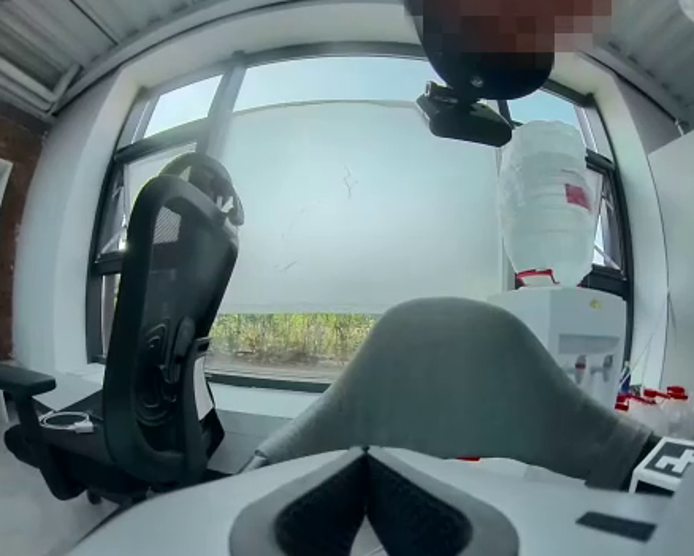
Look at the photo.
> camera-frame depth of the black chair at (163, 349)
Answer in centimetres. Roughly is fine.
49 centimeters
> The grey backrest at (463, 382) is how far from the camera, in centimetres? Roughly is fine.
32 centimeters
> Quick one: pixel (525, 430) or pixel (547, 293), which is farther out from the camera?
pixel (547, 293)
